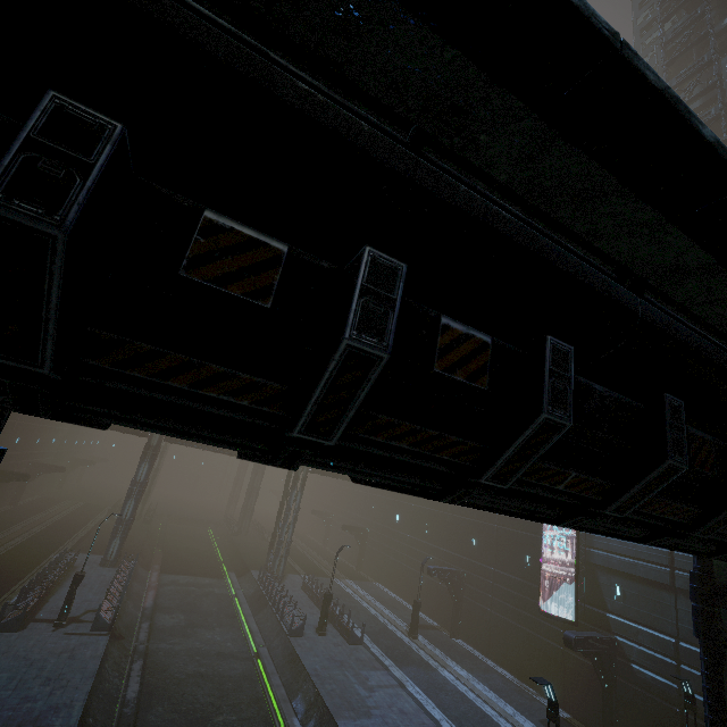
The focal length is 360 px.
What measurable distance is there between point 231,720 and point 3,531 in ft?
98.5

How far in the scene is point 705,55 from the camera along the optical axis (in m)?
38.7

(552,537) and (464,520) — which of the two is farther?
(464,520)

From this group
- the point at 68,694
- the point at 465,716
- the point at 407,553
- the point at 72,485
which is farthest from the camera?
the point at 72,485

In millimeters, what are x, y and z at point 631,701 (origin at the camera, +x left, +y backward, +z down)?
(-13822, -18781, 17461)

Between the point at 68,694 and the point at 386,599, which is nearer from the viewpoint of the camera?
the point at 68,694

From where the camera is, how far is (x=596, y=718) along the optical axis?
1997 cm

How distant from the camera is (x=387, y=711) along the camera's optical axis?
58.1ft

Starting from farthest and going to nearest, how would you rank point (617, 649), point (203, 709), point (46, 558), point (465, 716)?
1. point (46, 558)
2. point (617, 649)
3. point (465, 716)
4. point (203, 709)

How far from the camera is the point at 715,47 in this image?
38156 millimetres

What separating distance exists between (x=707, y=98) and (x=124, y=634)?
7084 centimetres

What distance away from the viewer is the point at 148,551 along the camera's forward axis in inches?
1484

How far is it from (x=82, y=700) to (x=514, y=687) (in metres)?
23.5

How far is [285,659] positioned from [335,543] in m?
33.2

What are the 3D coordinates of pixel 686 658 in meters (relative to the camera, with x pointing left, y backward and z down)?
(-15.53, -17.47, 14.17)

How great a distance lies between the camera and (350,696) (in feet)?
60.0

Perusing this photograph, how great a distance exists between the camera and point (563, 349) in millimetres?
2369

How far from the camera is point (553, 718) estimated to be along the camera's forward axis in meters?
10.8

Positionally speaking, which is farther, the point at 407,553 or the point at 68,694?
the point at 407,553

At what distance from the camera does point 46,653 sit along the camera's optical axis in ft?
54.5

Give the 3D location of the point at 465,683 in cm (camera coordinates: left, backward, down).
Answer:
(-619, -2214, 1948)

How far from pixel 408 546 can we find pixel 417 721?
21.3 m

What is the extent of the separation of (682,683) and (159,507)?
65.6 metres
